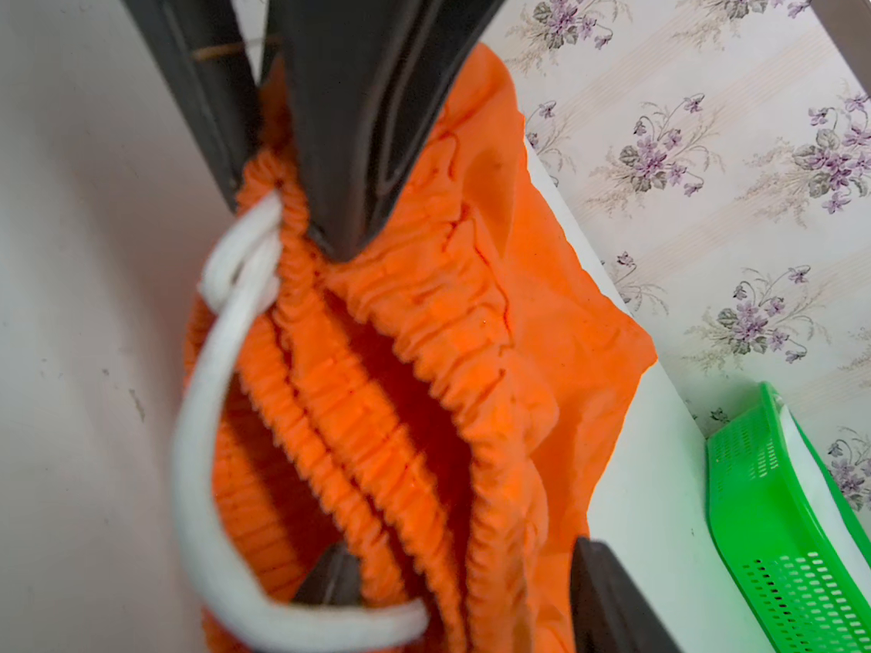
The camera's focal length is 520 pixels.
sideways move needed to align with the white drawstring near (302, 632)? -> Something like 2.1 cm left.
